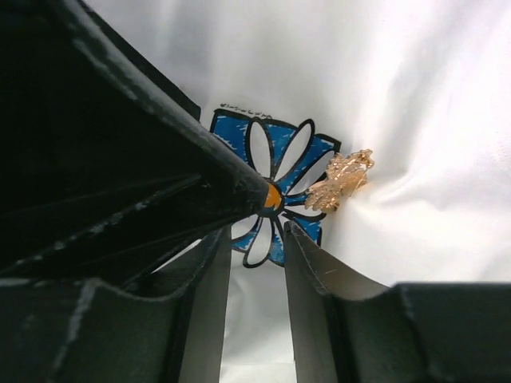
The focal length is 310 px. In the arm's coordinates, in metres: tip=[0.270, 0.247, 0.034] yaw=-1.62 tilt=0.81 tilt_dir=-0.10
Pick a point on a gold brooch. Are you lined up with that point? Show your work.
Gold brooch: pixel (346, 175)
Spot straight below the gripper: (255, 223)
Gap right in the picture ~ 0.046 m
Gap up in the picture ~ 0.024 m
Picture right, in the arm's axes = (cos(yaw), sin(yaw)) = (cos(-1.62), sin(-1.62)) = (-0.049, -0.999)
Picture up, in the arm's axes = (-sin(yaw), cos(yaw)) = (0.999, -0.049)
Move = gap right * picture right + gap up * picture up = 0.046 * (-0.049, -0.999) + 0.024 * (0.999, -0.049) = (0.022, -0.047) m
Goal = tip + move = (0.270, 0.247) + (0.022, -0.047) = (0.292, 0.200) m
Length of the move = sqrt(0.022**2 + (-0.047)**2) = 0.052 m
Lined up (within 0.02 m)? 0.052 >= 0.02, so no
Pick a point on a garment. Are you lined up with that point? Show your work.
Garment: pixel (402, 79)
Spot straight below the gripper: (255, 223)
Gap right in the picture ~ 0.076 m
Gap up in the picture ~ 0.074 m
Picture right, in the arm's axes = (cos(yaw), sin(yaw)) = (cos(-1.62), sin(-1.62)) = (-0.049, -0.999)
Picture up, in the arm's axes = (-sin(yaw), cos(yaw)) = (0.999, -0.049)
Move = gap right * picture right + gap up * picture up = 0.076 * (-0.049, -0.999) + 0.074 * (0.999, -0.049) = (0.070, -0.080) m
Goal = tip + move = (0.270, 0.247) + (0.070, -0.080) = (0.340, 0.167) m
Length of the move = sqrt(0.070**2 + (-0.080)**2) = 0.106 m
Lined up (within 0.02 m)? 0.106 >= 0.02, so no
